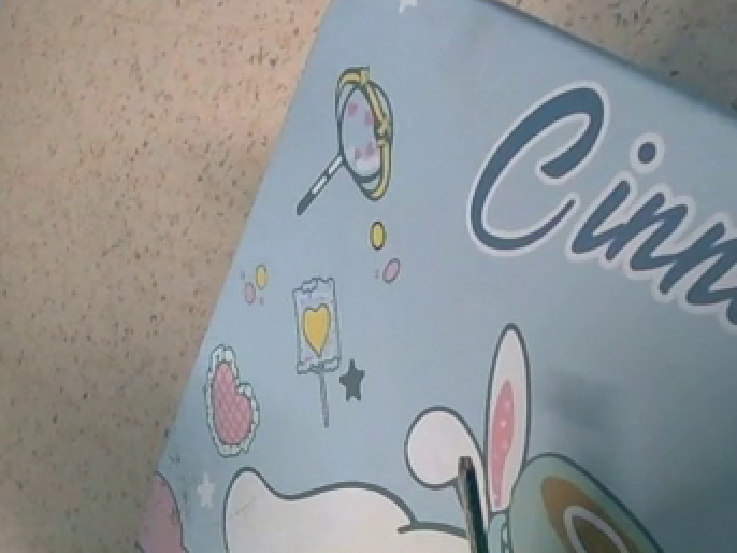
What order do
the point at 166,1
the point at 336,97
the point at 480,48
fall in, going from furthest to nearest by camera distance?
the point at 166,1
the point at 336,97
the point at 480,48

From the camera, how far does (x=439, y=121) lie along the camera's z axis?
4.52 inches

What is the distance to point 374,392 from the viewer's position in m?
0.119

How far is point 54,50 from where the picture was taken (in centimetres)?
46.8

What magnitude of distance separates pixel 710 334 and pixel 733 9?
0.364 feet

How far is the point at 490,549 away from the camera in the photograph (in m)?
0.098

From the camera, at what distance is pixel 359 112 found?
0.129m

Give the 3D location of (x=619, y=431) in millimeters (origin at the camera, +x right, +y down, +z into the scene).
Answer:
(27, 16, 86)

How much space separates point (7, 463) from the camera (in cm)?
46.3

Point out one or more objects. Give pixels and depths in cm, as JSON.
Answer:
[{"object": "key", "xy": [480, 547], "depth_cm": 9.6}]

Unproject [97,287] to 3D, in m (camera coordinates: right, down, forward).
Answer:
(-0.118, 0.006, 0.394)

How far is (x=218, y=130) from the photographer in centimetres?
32.4

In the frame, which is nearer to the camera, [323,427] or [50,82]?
[323,427]

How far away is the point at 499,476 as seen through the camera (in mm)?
99

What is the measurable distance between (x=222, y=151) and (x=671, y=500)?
0.856ft

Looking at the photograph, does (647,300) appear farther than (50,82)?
No

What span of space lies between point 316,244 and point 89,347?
0.941ft
